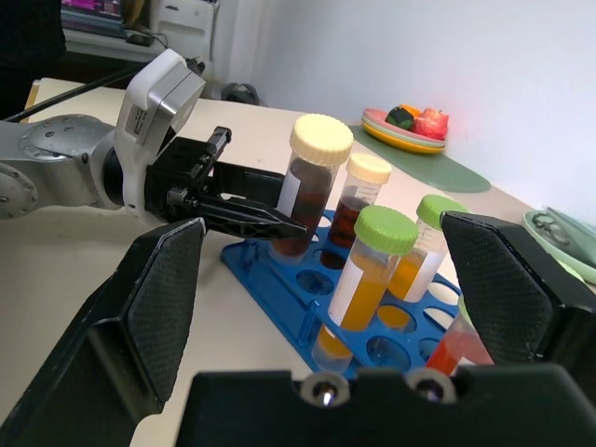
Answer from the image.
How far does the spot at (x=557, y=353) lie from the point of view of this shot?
0.063 meters

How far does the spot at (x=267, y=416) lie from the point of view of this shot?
0.044 meters

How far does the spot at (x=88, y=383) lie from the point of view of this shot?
0.057 meters

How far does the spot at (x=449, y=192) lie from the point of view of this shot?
0.649 meters

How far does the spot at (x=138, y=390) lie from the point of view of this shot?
0.067 meters

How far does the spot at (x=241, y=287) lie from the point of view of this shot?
0.302 meters

